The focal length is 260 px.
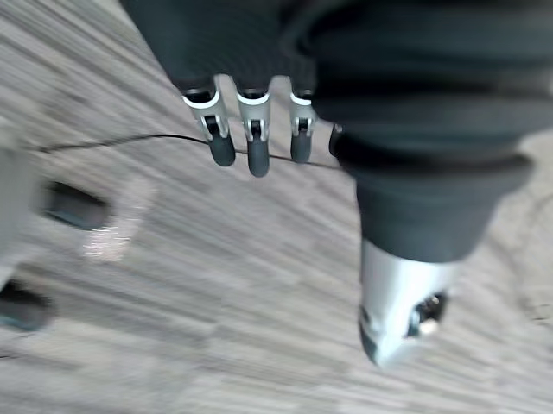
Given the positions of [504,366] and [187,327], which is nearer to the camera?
[187,327]

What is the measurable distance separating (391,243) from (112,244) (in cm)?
63.0

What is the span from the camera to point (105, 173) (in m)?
0.549

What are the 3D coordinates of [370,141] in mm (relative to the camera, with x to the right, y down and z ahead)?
(20, -17, 60)

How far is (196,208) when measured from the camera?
25.17 inches

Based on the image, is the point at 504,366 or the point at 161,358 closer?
the point at 161,358

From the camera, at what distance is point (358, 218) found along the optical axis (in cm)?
89.1

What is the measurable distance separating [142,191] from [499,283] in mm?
1783

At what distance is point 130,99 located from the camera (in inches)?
22.06

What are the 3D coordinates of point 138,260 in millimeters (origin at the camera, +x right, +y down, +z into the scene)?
(-326, 105, 585)

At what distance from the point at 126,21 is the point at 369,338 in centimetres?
73.0

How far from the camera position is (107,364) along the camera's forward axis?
557 mm

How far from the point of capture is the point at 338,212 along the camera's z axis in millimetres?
852

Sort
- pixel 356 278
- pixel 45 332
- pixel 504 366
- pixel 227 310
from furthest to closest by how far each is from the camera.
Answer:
pixel 504 366, pixel 356 278, pixel 227 310, pixel 45 332

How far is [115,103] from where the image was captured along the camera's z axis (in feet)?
1.800

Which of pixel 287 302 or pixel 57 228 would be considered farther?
pixel 287 302

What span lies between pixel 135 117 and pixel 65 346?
490 mm

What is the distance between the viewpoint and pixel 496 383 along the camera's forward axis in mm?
1419

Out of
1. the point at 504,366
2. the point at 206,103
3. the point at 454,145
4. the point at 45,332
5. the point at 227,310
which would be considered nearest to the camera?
the point at 454,145

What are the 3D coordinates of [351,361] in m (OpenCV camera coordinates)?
(0.226, 0.506, 0.891)

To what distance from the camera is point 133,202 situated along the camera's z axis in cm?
57.7

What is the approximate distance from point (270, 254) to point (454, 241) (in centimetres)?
67.7

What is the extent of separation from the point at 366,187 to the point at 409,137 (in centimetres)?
1.7
